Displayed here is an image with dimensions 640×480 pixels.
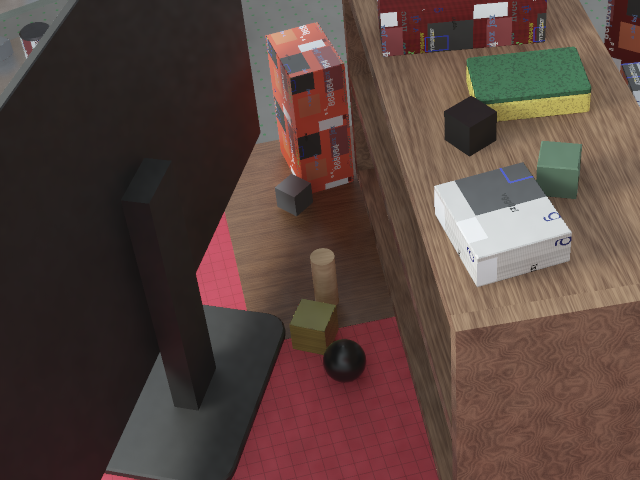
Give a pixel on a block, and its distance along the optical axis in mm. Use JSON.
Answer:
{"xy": [559, 169], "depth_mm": 942}

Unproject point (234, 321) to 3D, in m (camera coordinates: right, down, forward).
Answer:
(-0.088, 0.084, 1.271)

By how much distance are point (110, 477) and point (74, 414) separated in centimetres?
19.7

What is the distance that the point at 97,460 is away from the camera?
1030 millimetres

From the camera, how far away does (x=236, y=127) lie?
128.4 centimetres

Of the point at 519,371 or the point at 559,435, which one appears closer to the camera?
the point at 519,371

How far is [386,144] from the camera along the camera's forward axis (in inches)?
48.75

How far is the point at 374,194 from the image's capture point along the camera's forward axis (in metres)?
1.386

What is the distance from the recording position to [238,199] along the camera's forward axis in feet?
4.671

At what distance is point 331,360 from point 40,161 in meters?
0.419

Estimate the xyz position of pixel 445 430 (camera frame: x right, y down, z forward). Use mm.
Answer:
(116, 177, 1140)

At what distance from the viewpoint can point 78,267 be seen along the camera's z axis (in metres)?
0.950

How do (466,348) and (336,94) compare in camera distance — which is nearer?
(466,348)

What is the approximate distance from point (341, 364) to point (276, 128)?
1.904 m

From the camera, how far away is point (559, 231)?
0.892m

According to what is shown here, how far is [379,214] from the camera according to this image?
4.467ft

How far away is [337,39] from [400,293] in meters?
2.113

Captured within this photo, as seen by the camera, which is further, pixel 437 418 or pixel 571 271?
pixel 437 418

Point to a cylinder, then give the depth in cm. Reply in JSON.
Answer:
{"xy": [324, 276], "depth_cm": 125.2}
